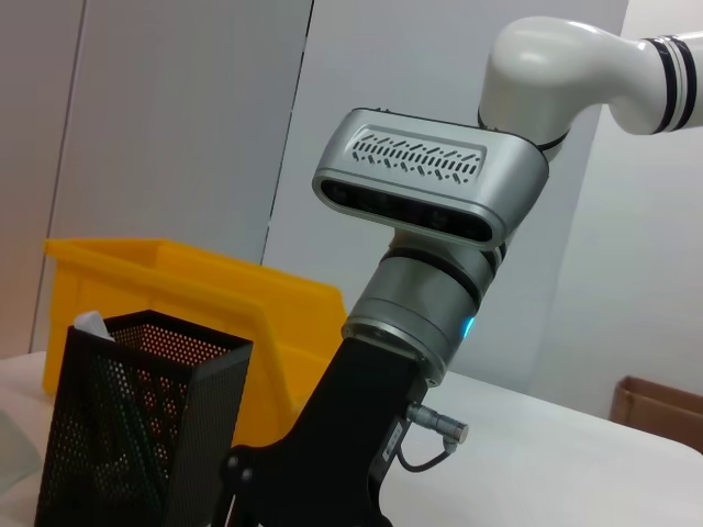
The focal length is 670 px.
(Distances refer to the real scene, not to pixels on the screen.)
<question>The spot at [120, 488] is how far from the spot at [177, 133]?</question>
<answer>46.4 cm</answer>
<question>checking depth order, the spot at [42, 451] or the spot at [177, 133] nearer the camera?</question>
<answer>The spot at [42, 451]</answer>
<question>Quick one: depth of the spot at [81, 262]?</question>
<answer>48.1 cm</answer>
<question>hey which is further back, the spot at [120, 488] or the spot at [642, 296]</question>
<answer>The spot at [642, 296]</answer>
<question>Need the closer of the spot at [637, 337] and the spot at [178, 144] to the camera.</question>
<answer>The spot at [178, 144]</answer>
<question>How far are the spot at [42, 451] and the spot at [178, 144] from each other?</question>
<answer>38.5 cm</answer>
